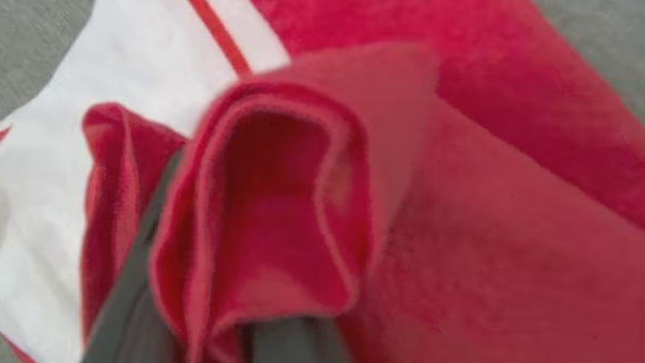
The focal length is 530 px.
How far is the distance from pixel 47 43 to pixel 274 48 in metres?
0.084

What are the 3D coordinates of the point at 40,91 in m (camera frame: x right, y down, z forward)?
(-0.094, -0.030, 0.159)

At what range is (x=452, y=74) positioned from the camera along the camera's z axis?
5.12 inches

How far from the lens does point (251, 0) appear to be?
12.9 cm

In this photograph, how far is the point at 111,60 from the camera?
0.144 meters

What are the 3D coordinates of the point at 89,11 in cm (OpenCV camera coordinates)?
(-7.4, -5.4, 15.2)

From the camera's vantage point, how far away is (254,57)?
131mm

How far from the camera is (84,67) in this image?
0.484 ft

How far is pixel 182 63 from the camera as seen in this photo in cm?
13.5

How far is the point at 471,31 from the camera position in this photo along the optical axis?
0.130m

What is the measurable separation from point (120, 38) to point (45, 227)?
0.066 m

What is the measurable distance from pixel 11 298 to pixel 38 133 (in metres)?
0.054

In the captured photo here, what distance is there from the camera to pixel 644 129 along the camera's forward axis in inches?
4.98

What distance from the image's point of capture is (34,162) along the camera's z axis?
15.6cm

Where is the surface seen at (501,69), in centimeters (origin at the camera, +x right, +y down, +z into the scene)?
(4.0, -2.6, 13.0)
